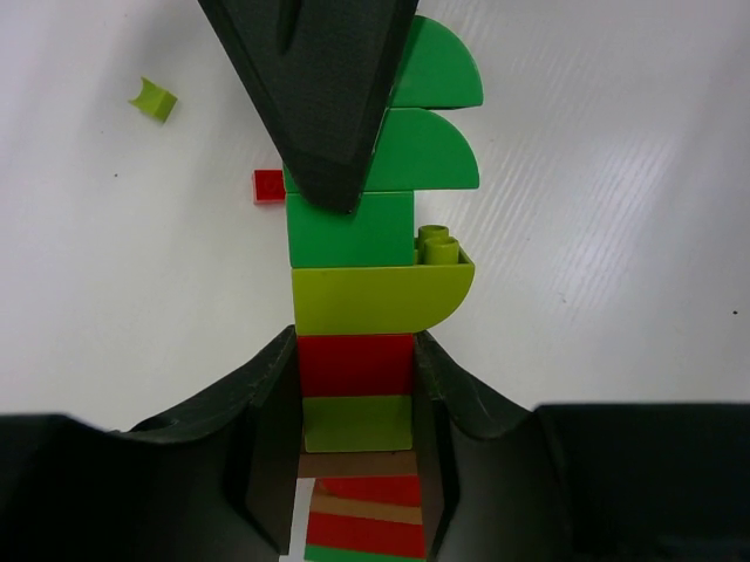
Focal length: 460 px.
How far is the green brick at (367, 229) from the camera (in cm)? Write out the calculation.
Real span ≈ 3.2 cm
Edge pixels: (289, 230), (413, 229)
Span in the image = √((413 - 289)² + (230 - 229)²) = 124 px
Distance from the camera = focal length × real span / span in the image = 460 × 3.2 / 124 = 11.9 cm
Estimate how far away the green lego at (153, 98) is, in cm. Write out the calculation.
Real span ≈ 1.6 cm
Edge pixels: (146, 113), (160, 88)
Span in the image = √((160 - 146)² + (113 - 88)²) = 29 px
Distance from the camera = focal length × real span / span in the image = 460 × 1.6 / 29 = 25.4 cm
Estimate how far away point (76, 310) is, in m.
0.261
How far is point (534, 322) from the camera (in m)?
0.255
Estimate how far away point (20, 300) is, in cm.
26.1
